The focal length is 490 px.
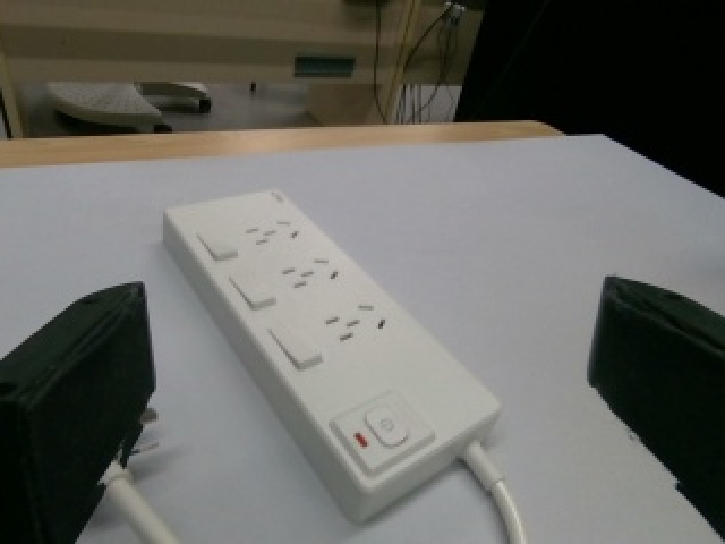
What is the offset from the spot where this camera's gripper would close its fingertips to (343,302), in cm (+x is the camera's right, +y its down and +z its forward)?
(-1.1, 0.9, 15.5)

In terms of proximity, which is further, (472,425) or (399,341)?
(399,341)

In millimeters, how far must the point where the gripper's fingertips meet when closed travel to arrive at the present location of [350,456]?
105

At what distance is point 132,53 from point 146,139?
97.3cm

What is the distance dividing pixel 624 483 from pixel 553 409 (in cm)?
4.6

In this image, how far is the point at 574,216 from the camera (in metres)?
0.475

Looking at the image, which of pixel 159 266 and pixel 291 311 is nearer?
pixel 291 311

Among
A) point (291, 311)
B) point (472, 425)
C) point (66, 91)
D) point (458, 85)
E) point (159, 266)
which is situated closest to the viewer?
point (472, 425)

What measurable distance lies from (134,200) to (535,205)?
13.95 inches

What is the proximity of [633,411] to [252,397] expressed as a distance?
0.603 feet

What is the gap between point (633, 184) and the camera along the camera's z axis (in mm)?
573

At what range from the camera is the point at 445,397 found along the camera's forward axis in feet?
0.762

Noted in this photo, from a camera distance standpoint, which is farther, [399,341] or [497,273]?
[497,273]

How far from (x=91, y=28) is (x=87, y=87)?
1.880 feet

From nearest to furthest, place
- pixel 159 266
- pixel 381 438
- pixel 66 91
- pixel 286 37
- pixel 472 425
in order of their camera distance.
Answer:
pixel 381 438 < pixel 472 425 < pixel 159 266 < pixel 286 37 < pixel 66 91

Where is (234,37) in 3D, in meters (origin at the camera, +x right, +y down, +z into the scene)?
(-0.359, -0.656, 1.346)

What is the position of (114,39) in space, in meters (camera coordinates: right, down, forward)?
(-0.631, -0.591, 1.194)

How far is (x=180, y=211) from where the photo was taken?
304 mm

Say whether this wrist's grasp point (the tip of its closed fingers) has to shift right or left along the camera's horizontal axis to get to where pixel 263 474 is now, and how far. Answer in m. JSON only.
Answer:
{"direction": "left", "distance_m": 0.042}

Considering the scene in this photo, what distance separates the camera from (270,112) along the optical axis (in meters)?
2.121

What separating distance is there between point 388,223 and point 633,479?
230 millimetres

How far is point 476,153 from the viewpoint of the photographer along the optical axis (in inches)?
21.77

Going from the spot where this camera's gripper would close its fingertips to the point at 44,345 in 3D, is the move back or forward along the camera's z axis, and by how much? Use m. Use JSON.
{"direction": "back", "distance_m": 0.048}

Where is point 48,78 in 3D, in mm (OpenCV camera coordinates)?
(-790, -489, 1168)

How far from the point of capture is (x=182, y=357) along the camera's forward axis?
0.246m

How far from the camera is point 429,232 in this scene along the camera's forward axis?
397mm

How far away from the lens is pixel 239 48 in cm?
136.9
